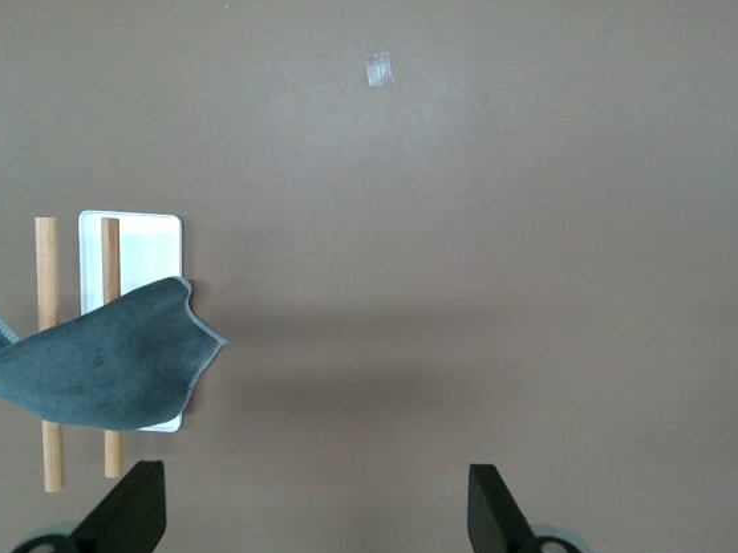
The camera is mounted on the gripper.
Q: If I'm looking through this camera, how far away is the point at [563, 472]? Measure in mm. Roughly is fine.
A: Approx. 588 mm.
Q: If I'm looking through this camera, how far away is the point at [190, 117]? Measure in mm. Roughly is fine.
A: Approx. 510 mm.
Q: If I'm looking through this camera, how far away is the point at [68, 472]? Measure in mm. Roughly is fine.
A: Approx. 575 mm.
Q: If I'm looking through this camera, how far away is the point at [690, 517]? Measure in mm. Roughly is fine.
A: Approx. 602 mm.
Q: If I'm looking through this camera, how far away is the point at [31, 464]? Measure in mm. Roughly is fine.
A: Approx. 573 mm.
